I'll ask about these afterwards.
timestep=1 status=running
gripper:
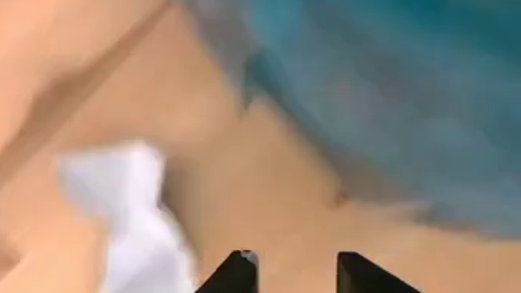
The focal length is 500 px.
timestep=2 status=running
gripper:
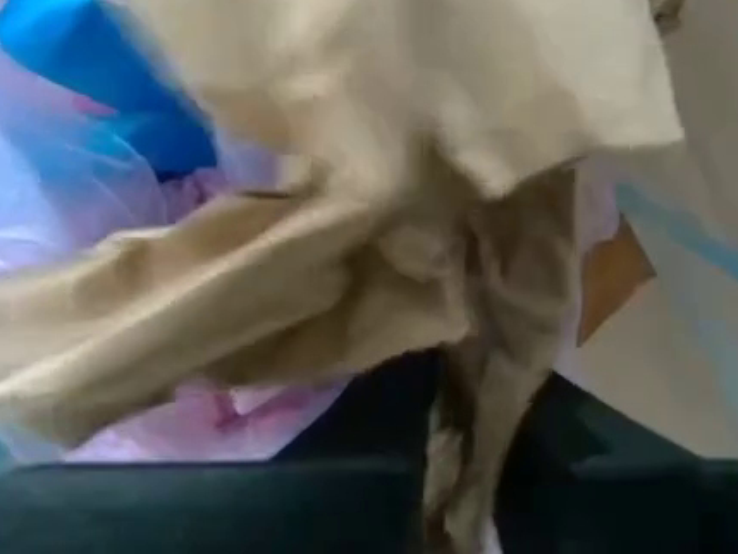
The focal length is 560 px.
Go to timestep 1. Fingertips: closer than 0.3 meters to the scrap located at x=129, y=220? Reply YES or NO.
YES
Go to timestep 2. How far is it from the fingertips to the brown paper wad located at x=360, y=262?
0.041 meters
